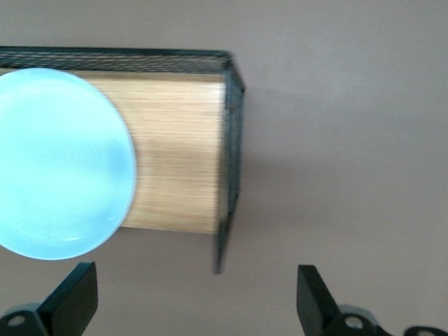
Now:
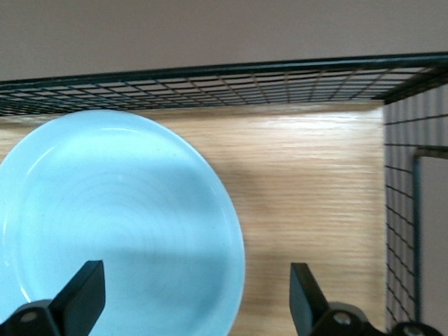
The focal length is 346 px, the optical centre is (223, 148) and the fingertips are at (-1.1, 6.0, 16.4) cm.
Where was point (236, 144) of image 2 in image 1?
[138, 98]
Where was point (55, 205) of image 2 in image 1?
[10, 133]
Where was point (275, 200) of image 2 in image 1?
[161, 137]
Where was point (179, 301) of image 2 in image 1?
[94, 202]
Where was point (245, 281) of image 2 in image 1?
[136, 189]
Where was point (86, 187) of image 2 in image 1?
[32, 122]
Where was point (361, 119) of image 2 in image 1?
[216, 87]
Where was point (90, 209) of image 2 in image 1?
[35, 138]
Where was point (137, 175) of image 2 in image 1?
[69, 115]
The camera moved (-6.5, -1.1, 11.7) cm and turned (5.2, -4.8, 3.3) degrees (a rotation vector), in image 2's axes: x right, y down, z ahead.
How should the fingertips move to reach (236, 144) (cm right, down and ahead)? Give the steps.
Same point in image 1: (138, 98)
Lens distortion: small
With the camera's turn undone = (138, 98) rotated by (-5.2, 4.8, -3.3) degrees = (167, 134)
Disparity in x = 167 - 236 = -69 px
Pixels from centre = 167 - 223 = -56 px
Depth = (focal length × move right - pixels from centre × move ahead) / disparity = (346 × (-6.5) - (-56) × 11.7) / (-69) = (-2249 - (-655.2)) / (-69) = -1593.8 / (-69) = 23.1 cm
Right of the camera = (x - centre x) × depth / focal length = (236 - 223) × 23.1 / 346 = 0.9 cm
Down from the camera = (y - centre y) × depth / focal length = (144 - 148) × 23.1 / 346 = -0.3 cm
From the fingertips = (right, down, depth) - fingertips = (0.9, -0.3, 23.1) - (-1.1, 6.0, 16.4) = (2.0, -6.3, 6.7) cm
Is that point where the fingertips would close? no
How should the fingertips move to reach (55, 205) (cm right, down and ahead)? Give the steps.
Same point in image 1: (10, 133)
Lens distortion: small
With the camera's turn undone = (10, 133) rotated by (-5.2, 4.8, -3.3) degrees = (48, 175)
Disparity in y = 175 - 205 = -30 px
Pixels from centre = 175 - 148 = 27 px
Depth = (focal length × move down - pixels from centre × move ahead) / disparity = (346 × (-1.1) - 27 × 11.7) / (-30) = (-380.6 - 315.9) / (-30) = -696.5 / (-30) = 23.2 cm
Right of the camera = (x - centre x) × depth / focal length = (55 - 223) × 23.2 / 346 = -11.3 cm
Down from the camera = (y - centre y) × depth / focal length = (205 - 148) × 23.2 / 346 = 3.8 cm
From the fingertips = (right, down, depth) - fingertips = (-11.3, 3.8, 23.2) - (-1.1, 6.0, 16.4) = (-10.2, -2.2, 6.8) cm
Is that point where the fingertips would close? no
